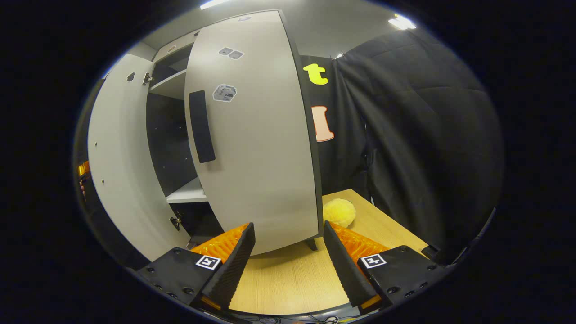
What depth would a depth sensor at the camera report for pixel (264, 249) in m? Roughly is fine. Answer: 0.36 meters
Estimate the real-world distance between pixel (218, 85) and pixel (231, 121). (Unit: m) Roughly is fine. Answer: 0.10 meters
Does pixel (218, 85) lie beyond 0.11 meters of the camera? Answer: Yes
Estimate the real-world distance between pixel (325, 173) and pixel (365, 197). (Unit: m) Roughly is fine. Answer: 0.42 meters
